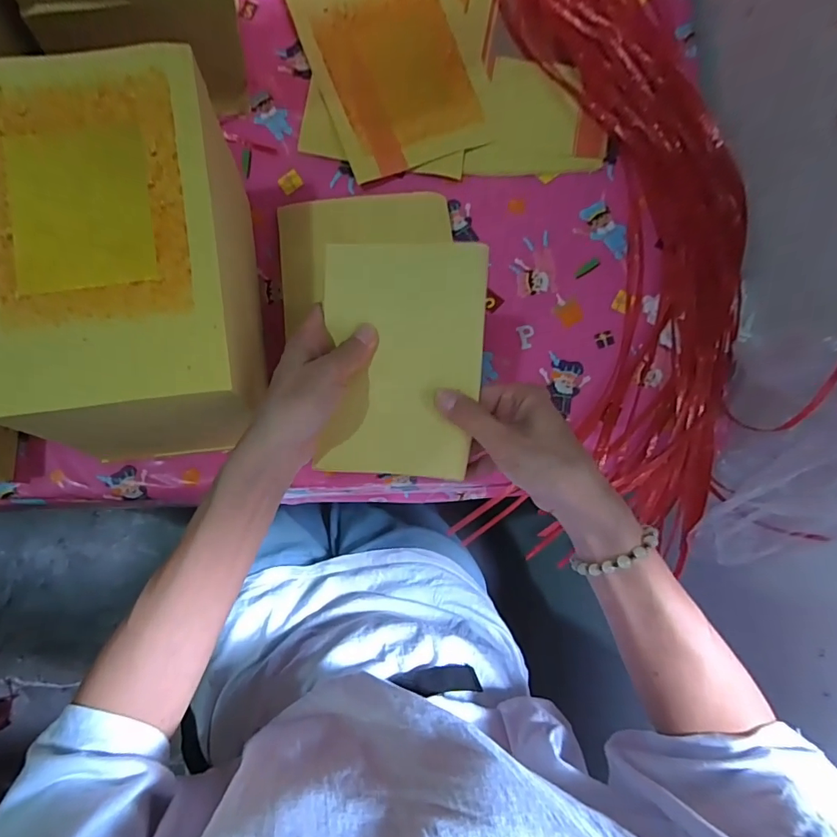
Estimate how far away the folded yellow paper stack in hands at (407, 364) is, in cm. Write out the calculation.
Opposite edges: (400, 244), (401, 476)
Real span ~ 16.4 cm
Span in the image = sqrt((401 - 400)**2 + (476 - 244)**2) = 232 px
Focal length ~ 470 px
Distance = focal length * real span / span in the image = 470 * 16.4 / 232 = 33.2 cm
